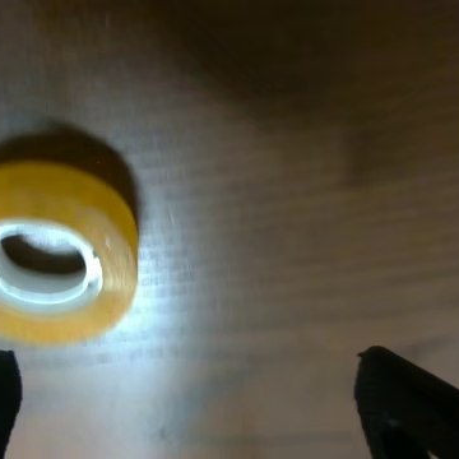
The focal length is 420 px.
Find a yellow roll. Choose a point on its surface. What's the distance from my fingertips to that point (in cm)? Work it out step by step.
Where the fingertips would meet: at (182, 379), depth ≈ 9.5 cm
Yellow roll: at (29, 196), depth ≈ 11.2 cm
Forward = object depth − fingertip depth = 11.2 − 9.5 = 1.7 cm
Right of the fingertips ≈ -4.2 cm
Down from the fingertips ≈ -4.3 cm
Distance = √(forward² + right² + down²) = √(1.7² + (-4.2)² + (-4.3)²) = 6.2 cm
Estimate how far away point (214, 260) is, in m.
0.14
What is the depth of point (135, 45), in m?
0.11
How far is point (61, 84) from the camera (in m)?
0.11
